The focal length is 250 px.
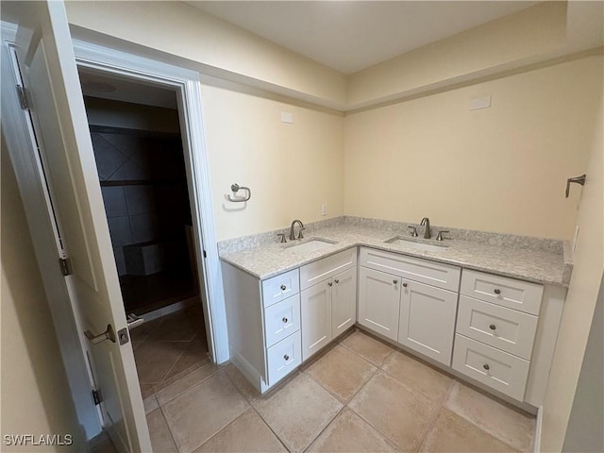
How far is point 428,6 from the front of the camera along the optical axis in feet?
4.79

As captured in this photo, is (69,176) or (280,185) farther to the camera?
(280,185)

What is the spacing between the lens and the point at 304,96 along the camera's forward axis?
2.14 m

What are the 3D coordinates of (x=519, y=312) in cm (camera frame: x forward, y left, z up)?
(143, -127, -50)

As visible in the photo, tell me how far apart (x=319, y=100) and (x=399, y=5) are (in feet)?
3.05

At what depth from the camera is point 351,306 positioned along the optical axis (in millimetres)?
2242

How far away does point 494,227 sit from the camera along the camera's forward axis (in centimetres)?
189

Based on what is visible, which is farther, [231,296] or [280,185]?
[280,185]

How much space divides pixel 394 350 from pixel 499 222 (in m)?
1.31

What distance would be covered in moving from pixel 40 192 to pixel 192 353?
5.20 ft

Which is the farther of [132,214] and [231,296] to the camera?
[132,214]

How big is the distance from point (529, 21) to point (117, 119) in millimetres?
3965

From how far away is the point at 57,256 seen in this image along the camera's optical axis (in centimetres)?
119

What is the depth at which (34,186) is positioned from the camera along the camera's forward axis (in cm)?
112

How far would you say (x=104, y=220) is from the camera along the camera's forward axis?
2.58 ft

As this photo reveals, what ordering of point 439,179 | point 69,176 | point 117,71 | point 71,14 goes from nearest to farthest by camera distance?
point 69,176 → point 71,14 → point 117,71 → point 439,179

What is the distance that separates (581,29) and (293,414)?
8.61ft

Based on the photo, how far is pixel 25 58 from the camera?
949 millimetres

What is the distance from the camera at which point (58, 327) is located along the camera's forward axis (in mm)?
1229

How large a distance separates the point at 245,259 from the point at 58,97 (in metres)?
1.24

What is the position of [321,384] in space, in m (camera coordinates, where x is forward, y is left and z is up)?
(1.74, -0.14, -1.12)

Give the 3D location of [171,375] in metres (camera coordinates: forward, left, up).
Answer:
(1.86, 0.99, -1.12)

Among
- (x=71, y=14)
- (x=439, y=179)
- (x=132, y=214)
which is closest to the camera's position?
(x=71, y=14)
